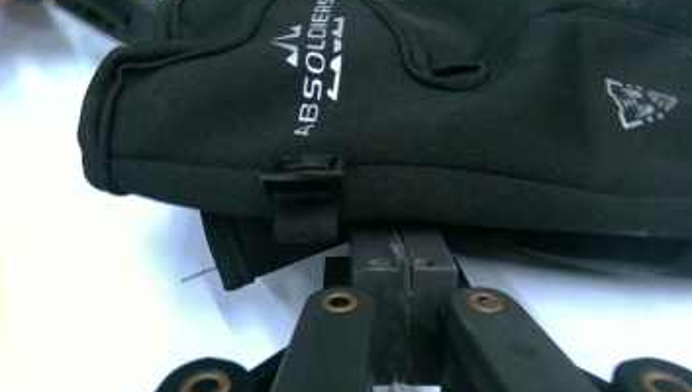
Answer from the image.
Query: What is the depth value of point (16,330)?
Result: 14.1 centimetres
Query: Is distance camera to point (165,79) smaller than 20 centimetres? Yes or no?
Result: yes
Query: Would you say point (12,157) or point (322,120) is farther from the camera?
Result: point (12,157)
Query: What distance is point (112,2) from the camera at?
Result: 16.3 centimetres
